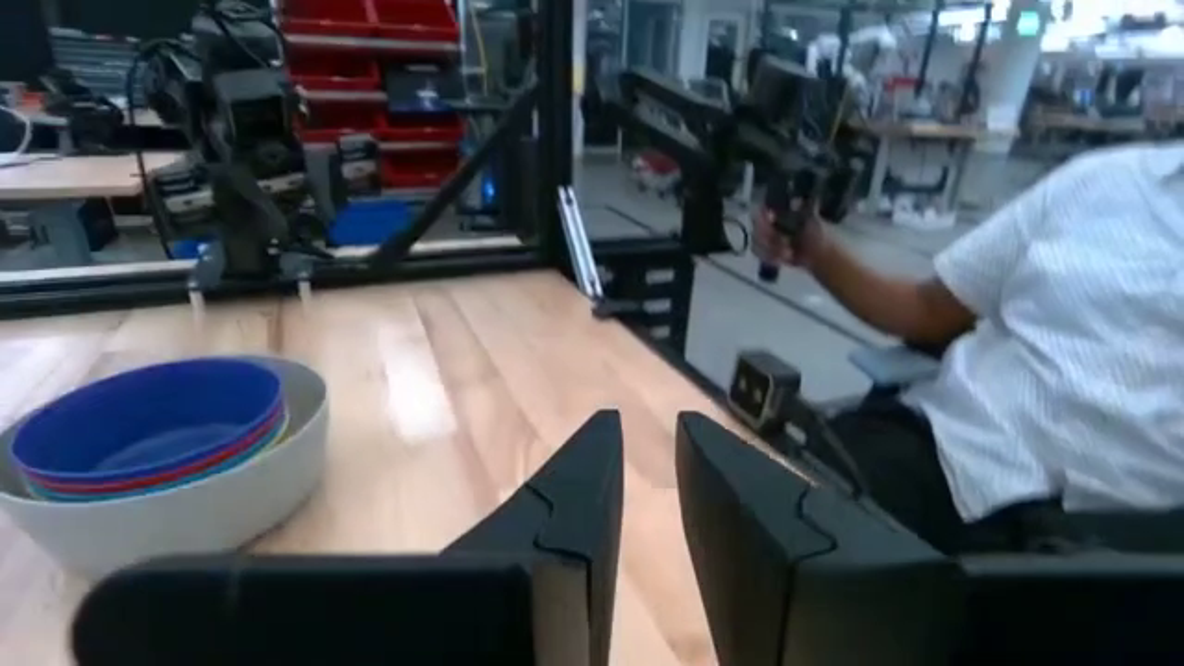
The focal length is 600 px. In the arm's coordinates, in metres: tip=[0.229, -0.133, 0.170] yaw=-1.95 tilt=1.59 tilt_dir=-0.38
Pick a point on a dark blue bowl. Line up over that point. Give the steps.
Dark blue bowl: at (145, 422)
Where the gripper would land: below the image
Offset right in the image ≈ -0.263 m
Offset up in the image ≈ 0.207 m
Image right, in the arm's axes = (cos(yaw), sin(yaw)) = (cos(-1.95), sin(-1.95)) = (-0.370, -0.929)
Image up, in the arm's axes = (-sin(yaw), cos(yaw)) = (0.929, -0.370)
Move = offset right * image right + offset up * image up = -0.263 * (-0.370, -0.929) + 0.207 * (0.929, -0.370) = (0.290, 0.168) m
Goal = tip + move = (0.229, -0.133) + (0.290, 0.168) = (0.519, 0.035) m
Length of the move = sqrt(0.290^2 + 0.168^2) = 0.335 m
Lined up already (within 0.02 m)? 0.335 >= 0.02, so no
